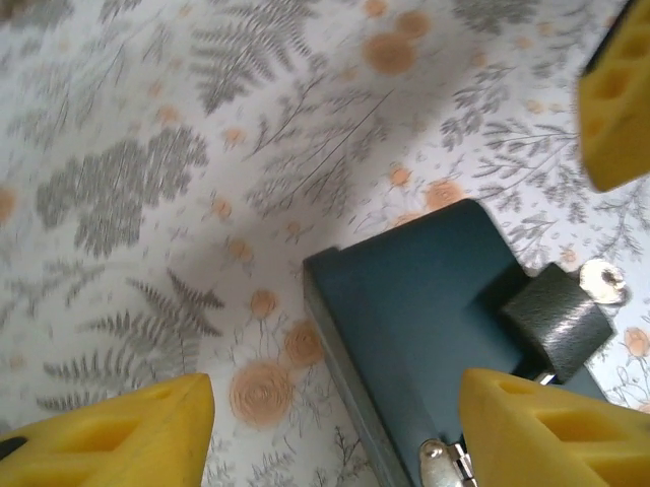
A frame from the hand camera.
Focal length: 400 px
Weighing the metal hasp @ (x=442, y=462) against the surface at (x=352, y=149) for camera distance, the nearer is the metal hasp @ (x=442, y=462).
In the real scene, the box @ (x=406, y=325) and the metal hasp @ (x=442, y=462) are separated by 4.4 centimetres, point to point.
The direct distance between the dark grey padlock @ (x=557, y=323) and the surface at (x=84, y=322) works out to 27.4 centimetres.
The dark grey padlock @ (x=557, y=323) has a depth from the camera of 13.0 centimetres.
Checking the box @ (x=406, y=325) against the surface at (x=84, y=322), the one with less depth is the box @ (x=406, y=325).
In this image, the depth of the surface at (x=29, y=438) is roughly 6.4 centimetres.
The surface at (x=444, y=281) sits 14.7 centimetres from the camera.
